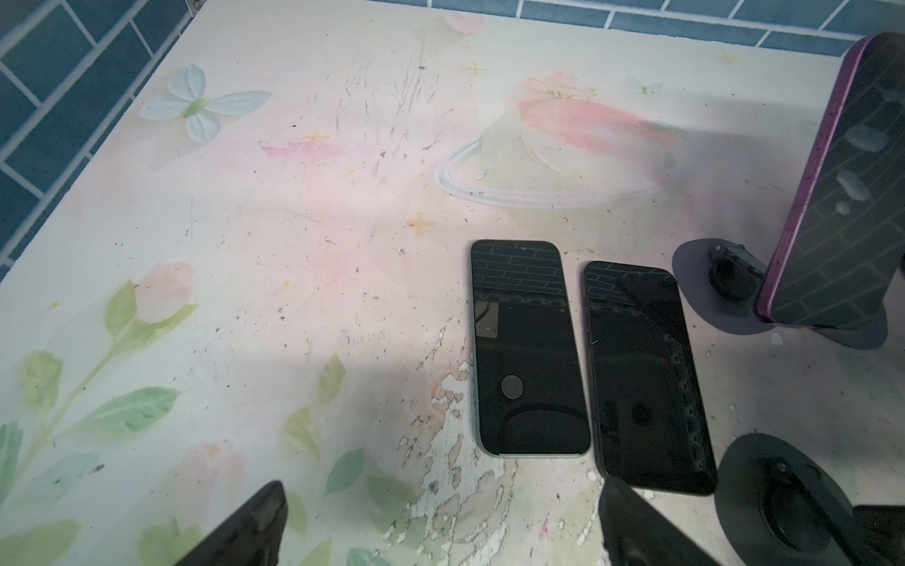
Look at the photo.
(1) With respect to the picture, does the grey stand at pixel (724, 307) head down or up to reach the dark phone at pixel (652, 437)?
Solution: down
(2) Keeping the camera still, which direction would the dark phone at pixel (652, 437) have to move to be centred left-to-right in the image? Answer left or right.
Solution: left
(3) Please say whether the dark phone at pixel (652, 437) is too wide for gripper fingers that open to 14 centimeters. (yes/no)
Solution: No
